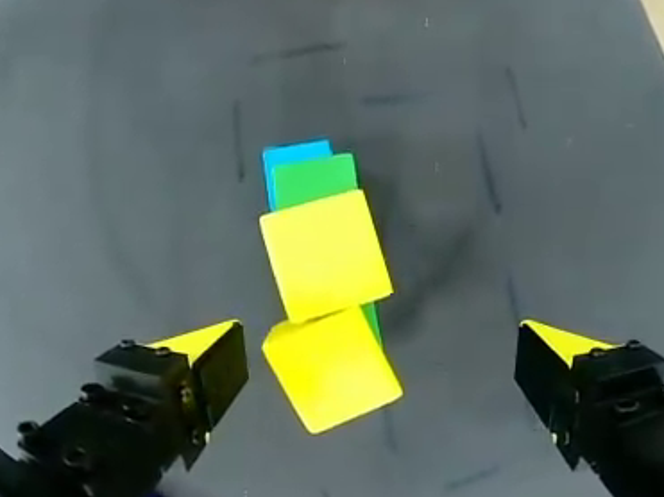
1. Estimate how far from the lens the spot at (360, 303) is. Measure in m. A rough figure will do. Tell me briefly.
Estimated at 0.10 m.
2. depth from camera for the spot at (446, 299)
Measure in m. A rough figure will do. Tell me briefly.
Around 0.19 m.
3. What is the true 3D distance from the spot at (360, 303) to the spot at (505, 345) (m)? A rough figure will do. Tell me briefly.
Looks like 0.13 m.
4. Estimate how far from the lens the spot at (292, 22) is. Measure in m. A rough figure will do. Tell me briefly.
Approximately 0.19 m.
